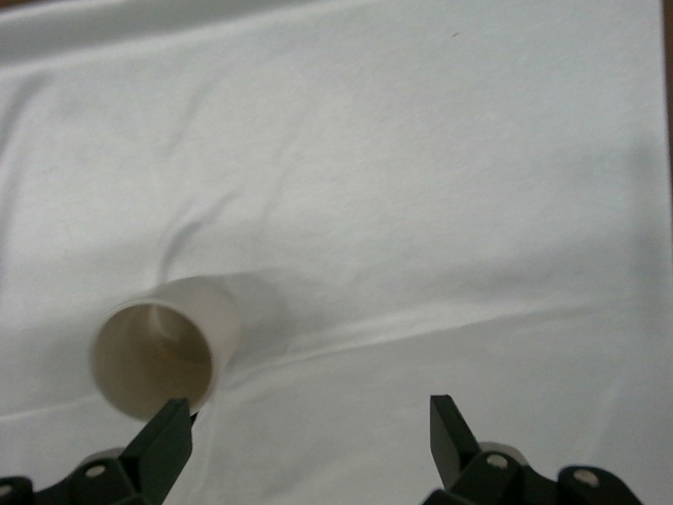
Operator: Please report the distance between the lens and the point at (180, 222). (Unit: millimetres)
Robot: 360
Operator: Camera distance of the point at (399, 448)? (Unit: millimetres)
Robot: 392
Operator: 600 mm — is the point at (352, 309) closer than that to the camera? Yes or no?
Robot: Yes
